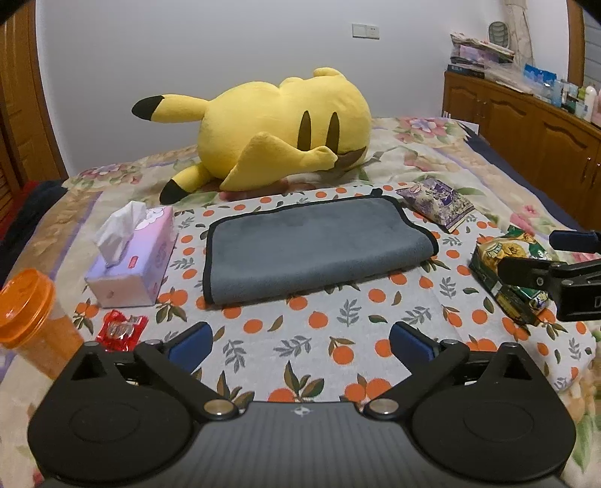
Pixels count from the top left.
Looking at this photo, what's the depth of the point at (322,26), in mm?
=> 1158 mm
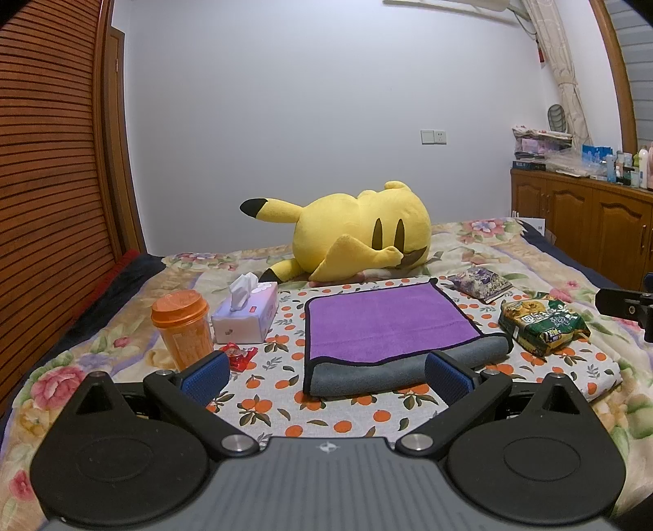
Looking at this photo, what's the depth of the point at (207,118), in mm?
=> 1576 mm
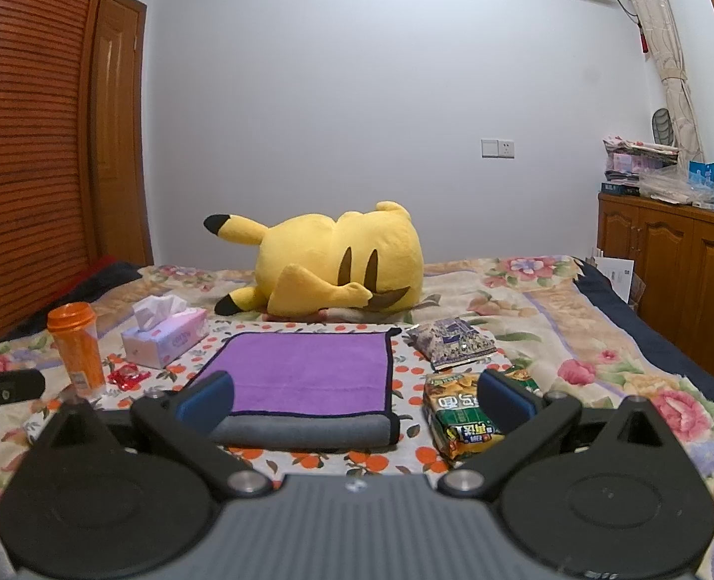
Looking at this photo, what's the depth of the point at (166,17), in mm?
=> 1593 mm
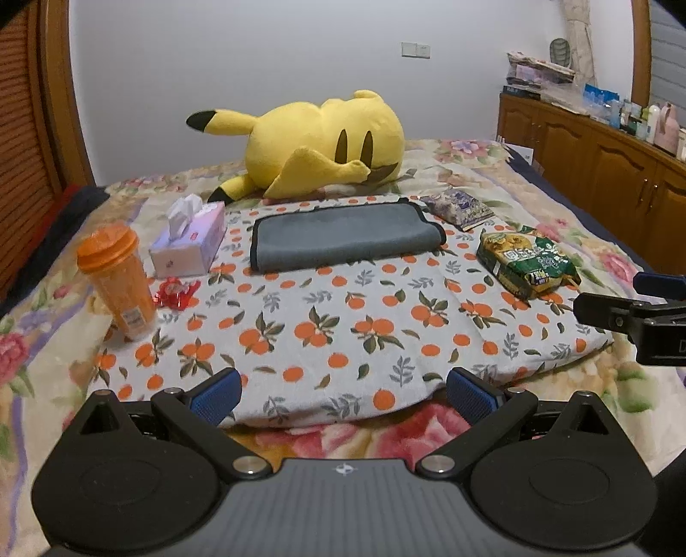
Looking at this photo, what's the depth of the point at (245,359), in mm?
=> 329 mm
